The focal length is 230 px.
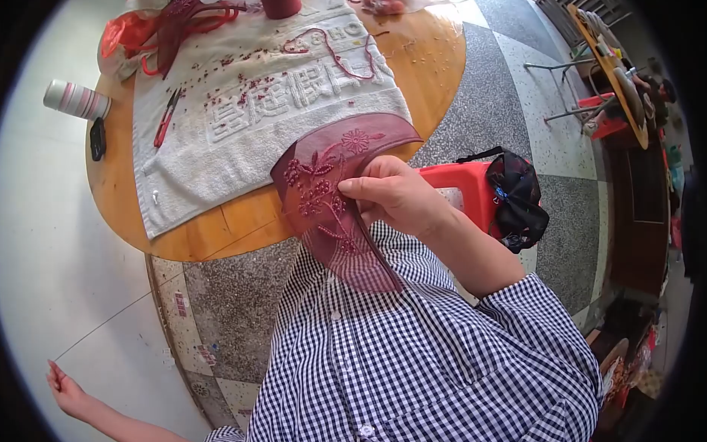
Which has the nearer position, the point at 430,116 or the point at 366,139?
the point at 366,139

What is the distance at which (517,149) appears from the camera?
1.03 meters

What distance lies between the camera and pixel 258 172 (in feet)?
0.87

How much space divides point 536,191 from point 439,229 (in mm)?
488

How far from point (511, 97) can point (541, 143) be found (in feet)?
1.11

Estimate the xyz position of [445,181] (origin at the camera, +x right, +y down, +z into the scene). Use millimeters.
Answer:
(304, -131, 724)

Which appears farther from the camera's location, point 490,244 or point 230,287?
point 230,287

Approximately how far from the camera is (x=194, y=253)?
27.3cm

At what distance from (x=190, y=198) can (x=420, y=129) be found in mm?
326

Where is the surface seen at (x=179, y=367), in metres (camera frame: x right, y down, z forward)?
(-1.081, 0.913, 0.922)

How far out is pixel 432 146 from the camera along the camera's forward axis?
1015 millimetres

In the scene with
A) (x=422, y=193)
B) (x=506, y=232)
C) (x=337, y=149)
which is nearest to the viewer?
(x=422, y=193)

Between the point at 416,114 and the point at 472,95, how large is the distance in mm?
1071

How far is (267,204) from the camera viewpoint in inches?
10.86

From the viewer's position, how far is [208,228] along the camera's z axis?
0.27 m

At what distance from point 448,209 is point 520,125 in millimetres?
1342

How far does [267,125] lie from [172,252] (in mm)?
235

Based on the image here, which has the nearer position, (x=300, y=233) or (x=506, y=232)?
(x=300, y=233)

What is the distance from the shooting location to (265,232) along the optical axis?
279 mm

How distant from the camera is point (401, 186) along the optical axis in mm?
201

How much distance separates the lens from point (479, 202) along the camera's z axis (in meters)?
0.58

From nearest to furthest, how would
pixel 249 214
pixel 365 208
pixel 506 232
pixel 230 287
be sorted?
pixel 365 208 < pixel 249 214 < pixel 506 232 < pixel 230 287

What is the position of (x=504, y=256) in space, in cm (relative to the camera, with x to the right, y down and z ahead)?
(19.0, 4.4, 24.6)
